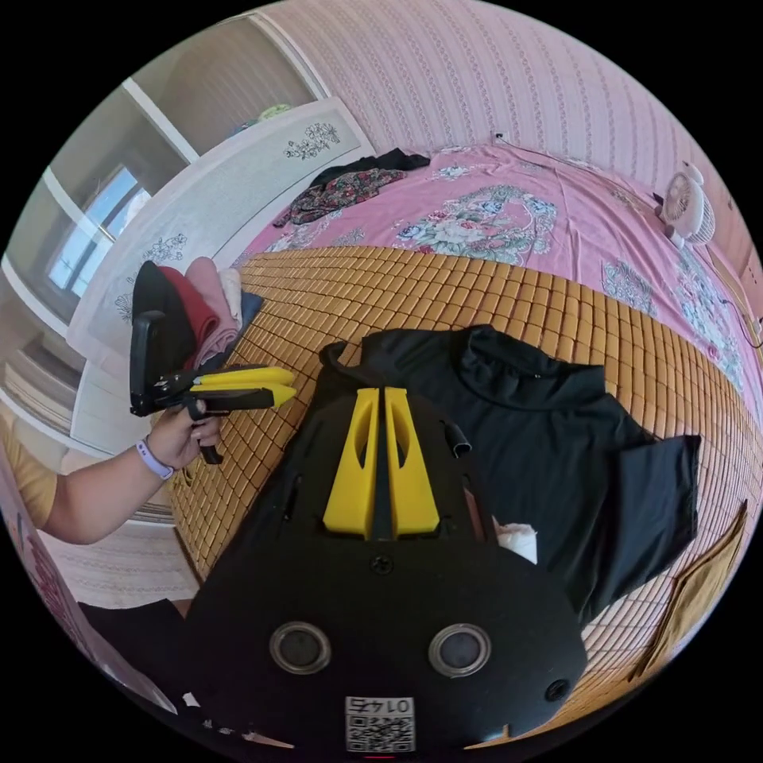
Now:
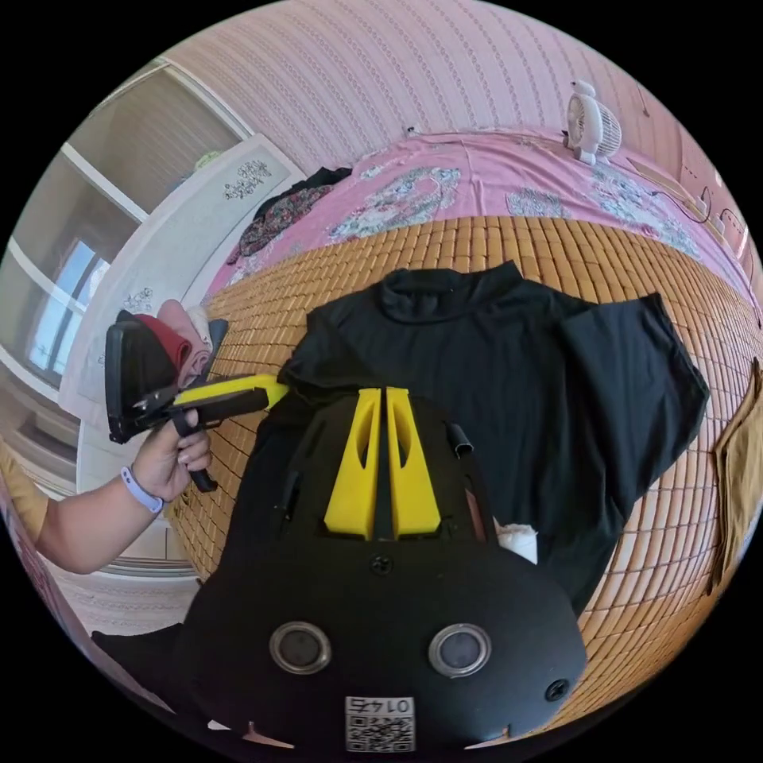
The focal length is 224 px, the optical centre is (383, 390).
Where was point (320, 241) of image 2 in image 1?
[387, 238]
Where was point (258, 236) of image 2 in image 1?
[313, 205]
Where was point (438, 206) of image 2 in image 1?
[531, 247]
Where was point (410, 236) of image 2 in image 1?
[497, 277]
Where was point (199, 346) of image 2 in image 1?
[227, 322]
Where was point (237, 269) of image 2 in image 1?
[282, 236]
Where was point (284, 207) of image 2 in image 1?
[349, 183]
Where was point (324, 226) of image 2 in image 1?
[394, 221]
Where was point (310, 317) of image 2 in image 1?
[366, 339]
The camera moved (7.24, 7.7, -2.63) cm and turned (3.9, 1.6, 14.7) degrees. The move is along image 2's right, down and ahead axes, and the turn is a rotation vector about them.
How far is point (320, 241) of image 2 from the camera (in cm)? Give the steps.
Same point in image 1: (387, 238)
Lens distortion: too large to triangulate
Estimated depth: about 47.5 cm
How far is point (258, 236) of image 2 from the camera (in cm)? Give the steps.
Same point in image 1: (313, 205)
Lens distortion: too large to triangulate
Estimated depth: about 71.1 cm
